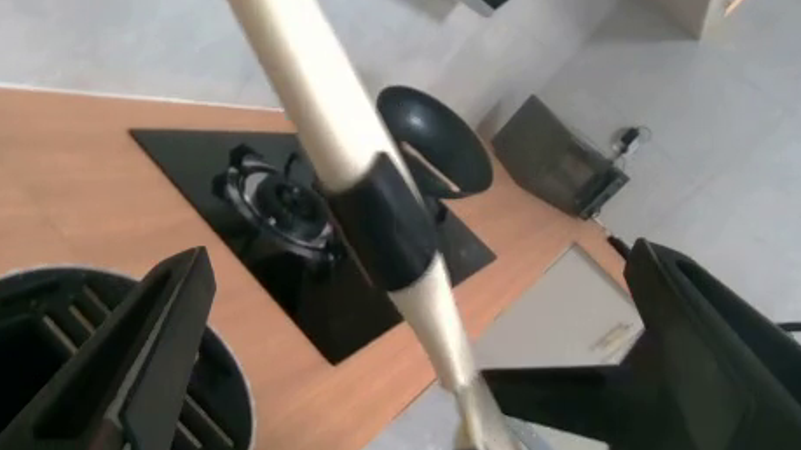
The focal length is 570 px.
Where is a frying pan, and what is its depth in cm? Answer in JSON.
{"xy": [426, 126], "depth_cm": 116.6}
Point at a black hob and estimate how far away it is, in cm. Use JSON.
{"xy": [239, 173], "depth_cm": 75.2}
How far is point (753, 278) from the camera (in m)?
1.875
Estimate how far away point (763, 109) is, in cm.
179.7
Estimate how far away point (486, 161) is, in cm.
116.9
